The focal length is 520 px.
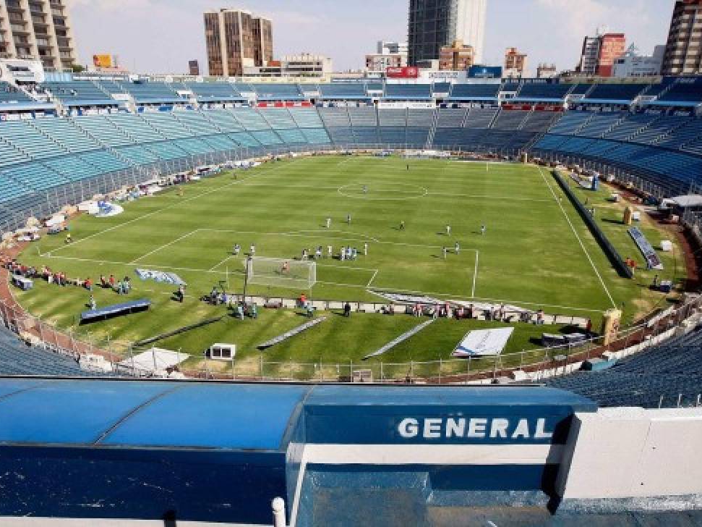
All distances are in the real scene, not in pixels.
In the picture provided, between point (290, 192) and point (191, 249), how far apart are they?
69.3 feet

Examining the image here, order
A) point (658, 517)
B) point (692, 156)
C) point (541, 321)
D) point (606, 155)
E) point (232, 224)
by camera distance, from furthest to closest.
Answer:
point (606, 155), point (692, 156), point (232, 224), point (541, 321), point (658, 517)

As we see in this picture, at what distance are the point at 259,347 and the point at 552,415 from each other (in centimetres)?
1975

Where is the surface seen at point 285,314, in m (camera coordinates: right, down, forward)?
(-3.73, 2.92, 29.69)

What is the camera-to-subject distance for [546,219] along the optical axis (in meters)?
49.8

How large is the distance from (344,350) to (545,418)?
18226 millimetres

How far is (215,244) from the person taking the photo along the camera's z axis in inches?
1640

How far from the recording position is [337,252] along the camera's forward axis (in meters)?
40.0

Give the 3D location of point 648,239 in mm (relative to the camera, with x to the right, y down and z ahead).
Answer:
(25091, -2040, 43440)

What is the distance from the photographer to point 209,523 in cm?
652

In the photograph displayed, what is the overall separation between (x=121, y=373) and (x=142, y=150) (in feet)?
178

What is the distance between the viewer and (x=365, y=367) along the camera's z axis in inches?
939

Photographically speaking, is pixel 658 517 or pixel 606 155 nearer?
pixel 658 517

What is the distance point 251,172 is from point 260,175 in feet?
9.06

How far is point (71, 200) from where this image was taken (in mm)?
52827

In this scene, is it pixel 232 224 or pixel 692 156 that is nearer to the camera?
pixel 232 224

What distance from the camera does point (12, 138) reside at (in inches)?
2307

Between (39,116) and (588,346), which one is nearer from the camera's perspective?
(588,346)

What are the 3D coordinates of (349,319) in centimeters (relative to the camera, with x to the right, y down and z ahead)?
(-8, 314, 2895)

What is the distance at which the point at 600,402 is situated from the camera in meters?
12.1

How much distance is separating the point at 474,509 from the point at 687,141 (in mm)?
75012

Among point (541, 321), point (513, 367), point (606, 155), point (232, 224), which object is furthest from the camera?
point (606, 155)

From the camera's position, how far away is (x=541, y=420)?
25.7 feet
